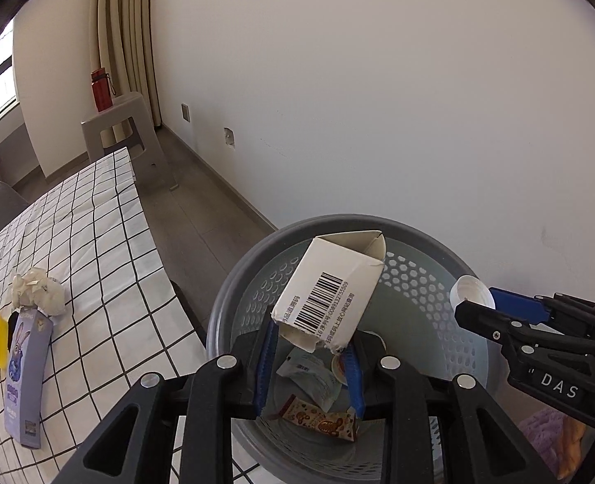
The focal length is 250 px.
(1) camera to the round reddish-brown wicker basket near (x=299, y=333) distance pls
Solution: not in view
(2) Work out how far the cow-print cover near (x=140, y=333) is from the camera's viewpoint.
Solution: can't see any cow-print cover
(3) Say the depth of the perforated plastic basket near (x=426, y=298).
Solution: around 273 mm
